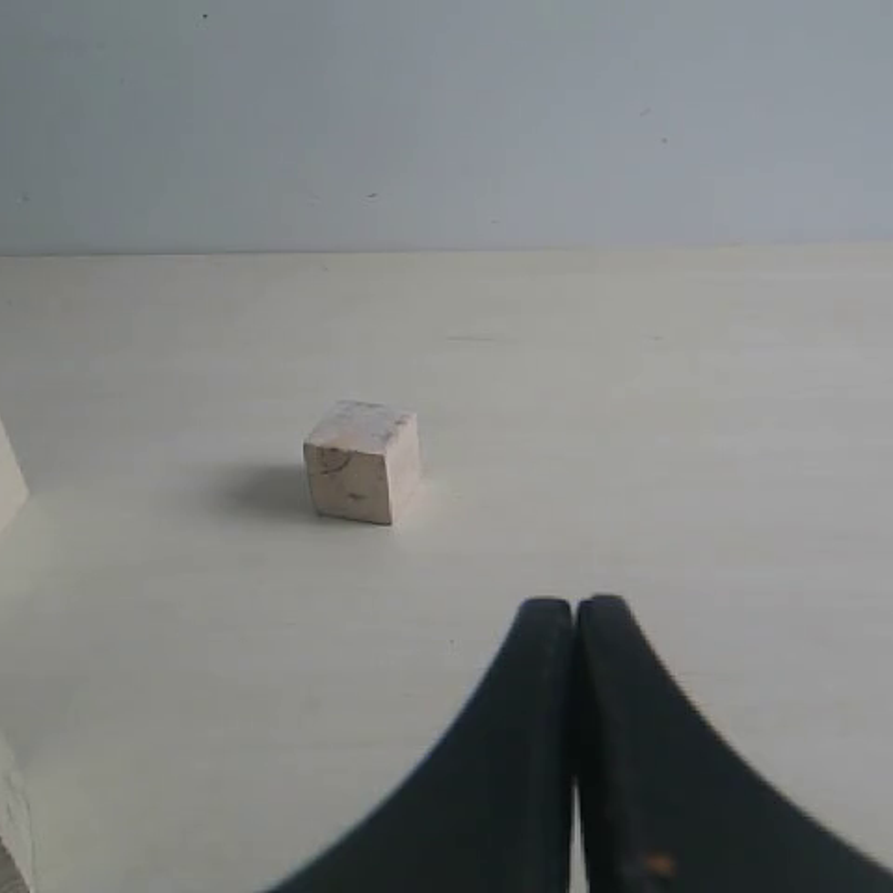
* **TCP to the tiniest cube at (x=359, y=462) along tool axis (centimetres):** 27
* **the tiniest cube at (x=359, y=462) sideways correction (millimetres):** left: 87
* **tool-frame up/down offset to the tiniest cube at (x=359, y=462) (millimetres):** down: 85
